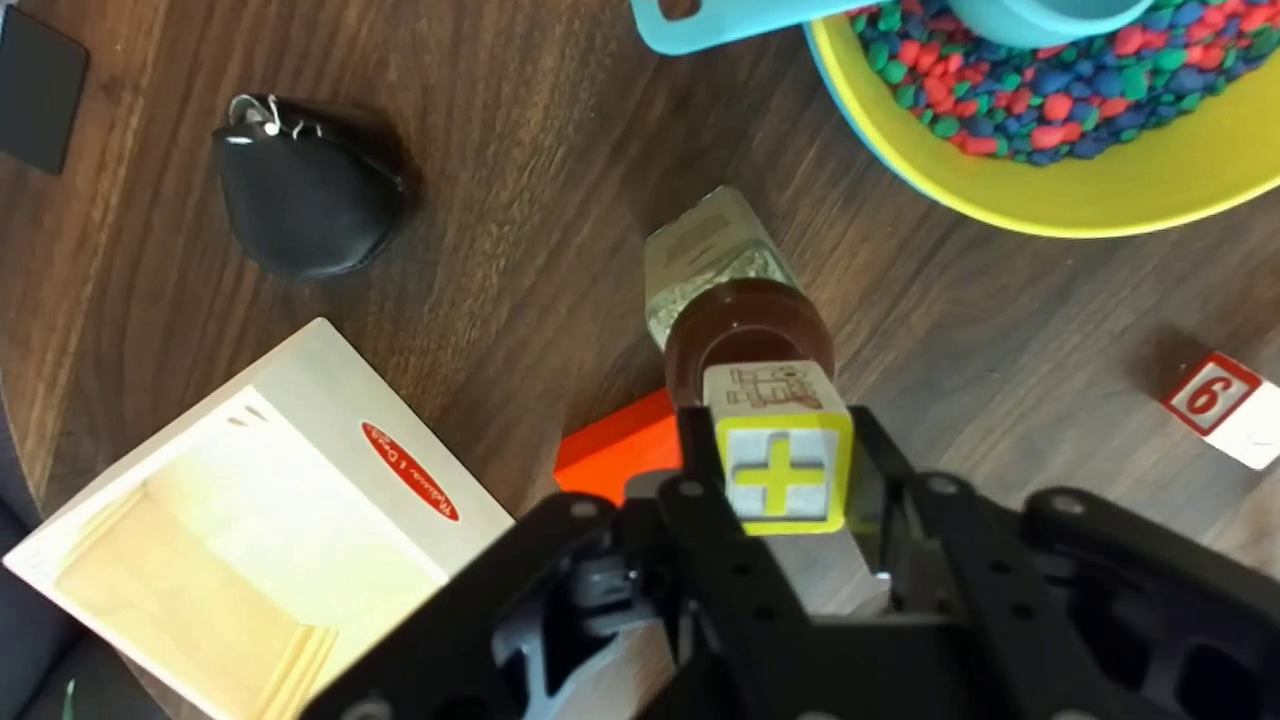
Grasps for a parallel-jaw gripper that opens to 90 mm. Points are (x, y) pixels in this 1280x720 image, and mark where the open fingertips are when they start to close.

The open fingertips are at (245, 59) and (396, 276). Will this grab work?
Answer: Yes

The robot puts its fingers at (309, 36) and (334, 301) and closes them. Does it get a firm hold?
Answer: Yes

